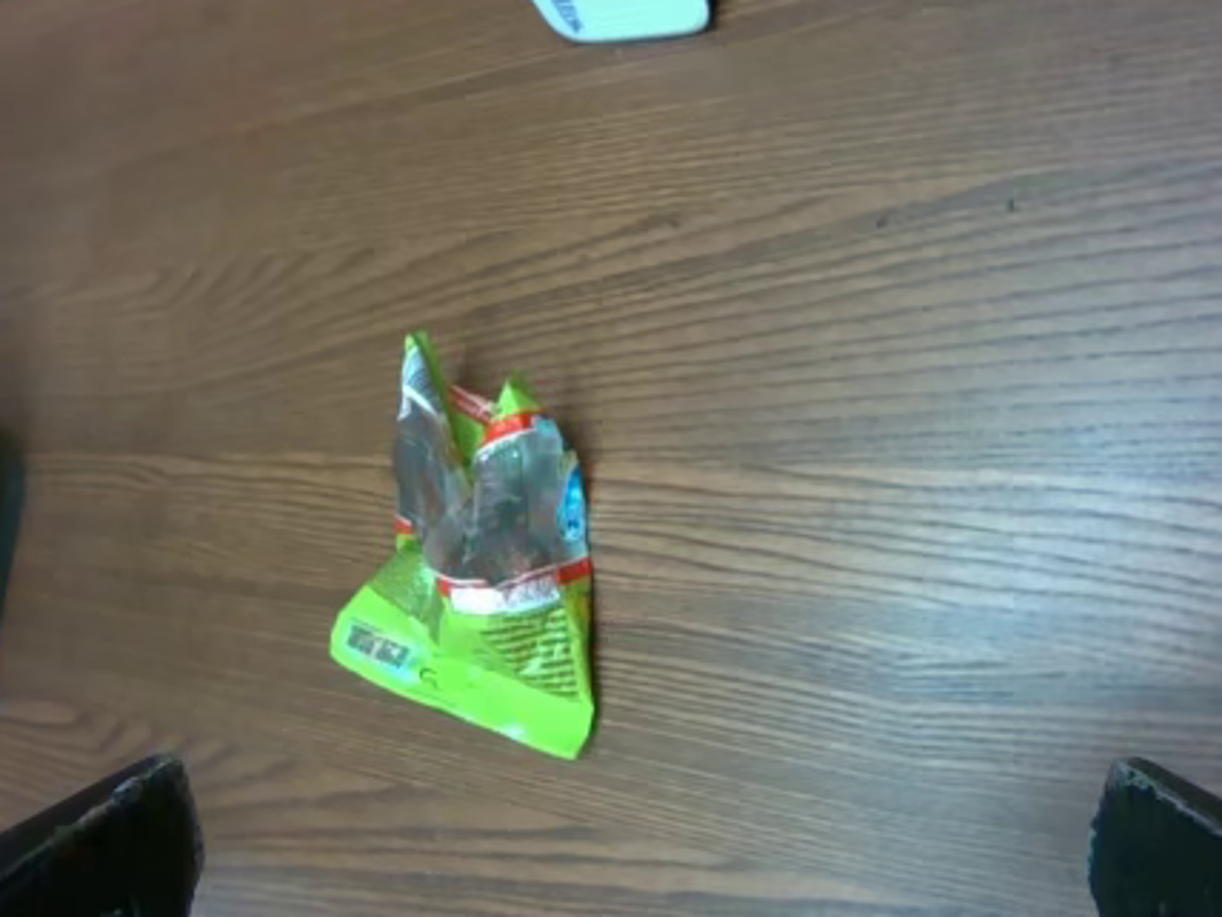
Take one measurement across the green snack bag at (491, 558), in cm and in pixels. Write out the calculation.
True span ≈ 15.3 cm
Endpoints: (453, 712), (532, 399)
Apparent span = √((532 - 453)² + (712 - 399)²) = 323 px
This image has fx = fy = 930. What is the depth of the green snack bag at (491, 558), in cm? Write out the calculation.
Depth = focal length × true span / apparent span = 930 × 15.3 / 323 = 44.1 cm
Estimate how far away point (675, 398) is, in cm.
42.7
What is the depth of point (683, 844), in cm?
39.3
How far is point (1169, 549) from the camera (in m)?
0.330
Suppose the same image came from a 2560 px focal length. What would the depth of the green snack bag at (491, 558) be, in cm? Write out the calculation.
Depth = focal length × true span / apparent span = 2560 × 15.3 / 323 = 121.3 cm
